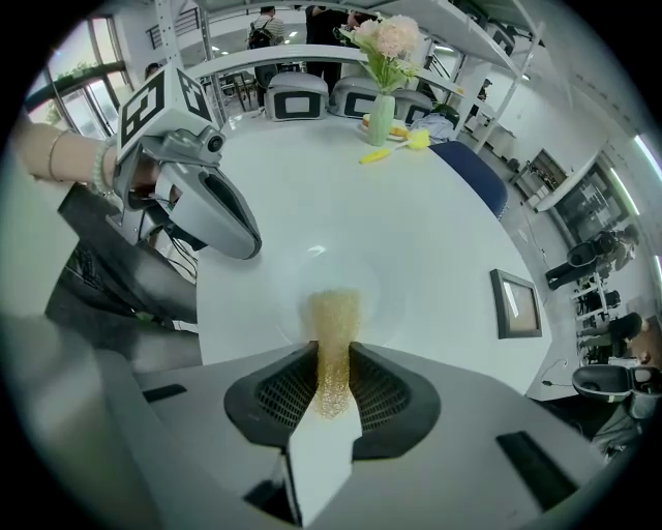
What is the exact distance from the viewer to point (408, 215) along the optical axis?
0.23m

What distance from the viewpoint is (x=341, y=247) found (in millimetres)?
191

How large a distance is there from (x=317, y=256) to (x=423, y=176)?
31.3 centimetres

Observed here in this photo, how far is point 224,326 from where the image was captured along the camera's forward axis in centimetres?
14.3

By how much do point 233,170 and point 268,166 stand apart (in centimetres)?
7.6

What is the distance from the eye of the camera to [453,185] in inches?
11.82

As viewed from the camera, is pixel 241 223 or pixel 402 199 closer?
pixel 241 223

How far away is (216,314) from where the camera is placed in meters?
0.15

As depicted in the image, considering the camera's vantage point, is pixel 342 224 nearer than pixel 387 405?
No

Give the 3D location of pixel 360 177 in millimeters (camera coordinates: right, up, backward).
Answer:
(48, 166, -265)

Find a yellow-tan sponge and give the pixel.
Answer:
[333,322]

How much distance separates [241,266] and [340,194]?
18.3 cm

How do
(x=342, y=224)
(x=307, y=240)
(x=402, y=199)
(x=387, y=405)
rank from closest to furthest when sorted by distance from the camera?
(x=387, y=405), (x=307, y=240), (x=342, y=224), (x=402, y=199)

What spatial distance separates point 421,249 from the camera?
8.11 inches

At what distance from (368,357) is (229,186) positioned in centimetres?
20.1

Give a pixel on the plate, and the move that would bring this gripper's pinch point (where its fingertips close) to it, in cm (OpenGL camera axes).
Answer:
(333, 272), offset (0.6, 4.6, -7.1)

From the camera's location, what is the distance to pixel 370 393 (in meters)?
0.08

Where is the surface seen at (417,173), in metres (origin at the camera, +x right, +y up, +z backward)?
(0.187, 0.211, -0.298)

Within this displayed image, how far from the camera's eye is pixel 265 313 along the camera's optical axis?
0.505 feet
